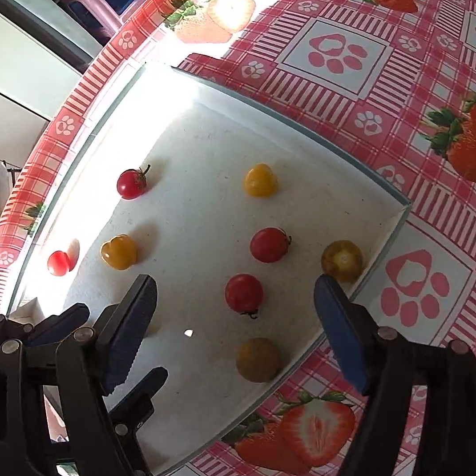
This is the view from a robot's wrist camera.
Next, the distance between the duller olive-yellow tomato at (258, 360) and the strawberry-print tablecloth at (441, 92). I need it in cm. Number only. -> 21.4
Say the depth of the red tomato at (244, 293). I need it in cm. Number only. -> 14.1
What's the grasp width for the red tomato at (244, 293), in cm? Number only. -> 2.3
